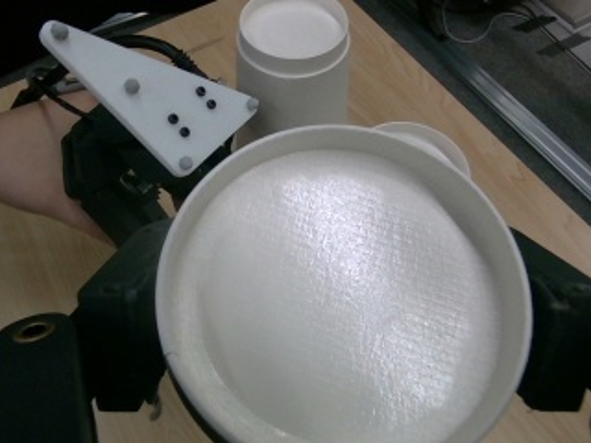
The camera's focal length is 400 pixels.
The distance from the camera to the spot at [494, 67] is 143.4 cm.
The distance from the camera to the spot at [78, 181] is 19.9 cm.
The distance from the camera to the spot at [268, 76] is 21.4 cm.
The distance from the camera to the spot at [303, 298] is 7.4 cm.
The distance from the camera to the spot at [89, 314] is 6.8 cm.
